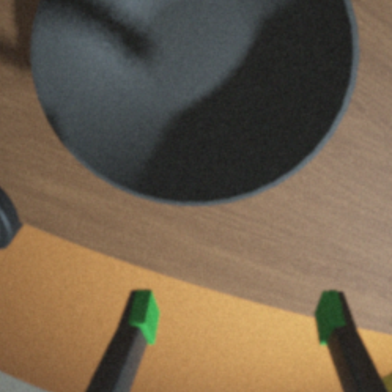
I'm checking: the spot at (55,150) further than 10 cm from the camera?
yes
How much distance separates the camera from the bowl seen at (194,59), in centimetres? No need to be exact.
17 cm
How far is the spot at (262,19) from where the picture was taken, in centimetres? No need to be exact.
15 cm
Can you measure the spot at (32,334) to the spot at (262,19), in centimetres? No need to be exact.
260 cm
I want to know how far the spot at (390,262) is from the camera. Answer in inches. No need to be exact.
10 in
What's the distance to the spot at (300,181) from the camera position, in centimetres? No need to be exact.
21 cm
